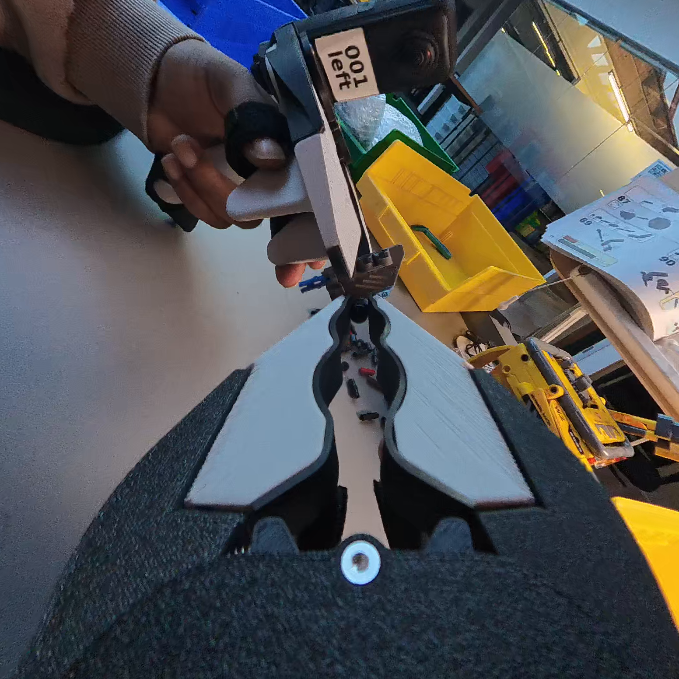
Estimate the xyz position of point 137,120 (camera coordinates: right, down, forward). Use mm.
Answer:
(-116, -129, 216)

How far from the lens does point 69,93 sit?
22.6 centimetres

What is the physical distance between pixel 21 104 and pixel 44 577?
0.832 ft

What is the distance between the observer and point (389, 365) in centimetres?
10.3

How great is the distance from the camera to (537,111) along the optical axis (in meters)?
4.228

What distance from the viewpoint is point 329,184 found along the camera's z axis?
147 millimetres

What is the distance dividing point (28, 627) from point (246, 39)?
528 millimetres

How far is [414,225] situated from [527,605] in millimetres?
614

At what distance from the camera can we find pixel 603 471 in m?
1.870

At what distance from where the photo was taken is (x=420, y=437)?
0.075 meters

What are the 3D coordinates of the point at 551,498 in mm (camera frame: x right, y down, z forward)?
(39, 29, 62)

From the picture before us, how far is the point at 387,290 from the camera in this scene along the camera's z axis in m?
0.167

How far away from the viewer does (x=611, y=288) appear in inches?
13.22

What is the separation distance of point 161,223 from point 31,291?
0.098 meters

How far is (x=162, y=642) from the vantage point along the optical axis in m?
0.046

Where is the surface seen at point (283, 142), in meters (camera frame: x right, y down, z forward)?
(-0.024, -0.092, 0.165)

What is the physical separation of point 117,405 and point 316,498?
0.139 m

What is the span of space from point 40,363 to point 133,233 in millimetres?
105
